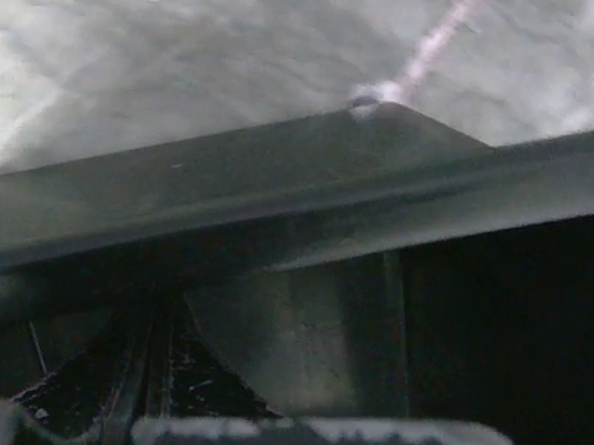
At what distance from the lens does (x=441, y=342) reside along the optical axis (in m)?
0.156

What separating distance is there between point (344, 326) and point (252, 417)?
101mm

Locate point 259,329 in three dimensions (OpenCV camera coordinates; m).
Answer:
(-0.010, 0.029, 0.171)

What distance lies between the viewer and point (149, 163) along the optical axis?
131 millimetres

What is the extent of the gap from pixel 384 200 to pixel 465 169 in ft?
0.035

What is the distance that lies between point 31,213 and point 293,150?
5.1 cm

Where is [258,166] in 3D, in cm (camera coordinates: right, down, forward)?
(-0.7, -1.0, 11.6)

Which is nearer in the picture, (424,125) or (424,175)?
(424,175)

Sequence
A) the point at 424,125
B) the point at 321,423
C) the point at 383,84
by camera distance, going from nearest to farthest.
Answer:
the point at 321,423 → the point at 424,125 → the point at 383,84

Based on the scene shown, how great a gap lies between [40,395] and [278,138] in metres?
0.077

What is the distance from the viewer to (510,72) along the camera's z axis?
0.166 metres

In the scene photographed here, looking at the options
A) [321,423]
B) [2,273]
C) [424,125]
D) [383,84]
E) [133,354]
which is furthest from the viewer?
[383,84]

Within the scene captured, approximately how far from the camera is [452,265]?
0.144 meters

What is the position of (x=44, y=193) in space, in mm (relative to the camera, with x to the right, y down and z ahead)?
(-50, -6, 119)

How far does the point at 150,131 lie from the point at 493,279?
0.081 metres

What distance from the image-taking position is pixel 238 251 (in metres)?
0.079

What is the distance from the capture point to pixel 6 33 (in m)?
0.132

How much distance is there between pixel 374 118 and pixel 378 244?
0.234 feet

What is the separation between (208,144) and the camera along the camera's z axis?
0.142m

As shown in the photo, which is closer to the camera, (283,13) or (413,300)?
(283,13)

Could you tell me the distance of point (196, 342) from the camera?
102mm

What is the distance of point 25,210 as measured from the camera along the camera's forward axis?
0.361ft

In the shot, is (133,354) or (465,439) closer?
(465,439)
